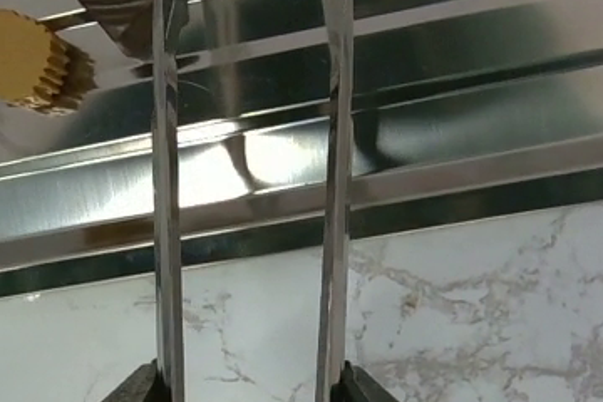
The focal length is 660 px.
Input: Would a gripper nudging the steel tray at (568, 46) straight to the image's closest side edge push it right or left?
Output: Right.
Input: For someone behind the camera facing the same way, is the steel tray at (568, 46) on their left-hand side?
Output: No.
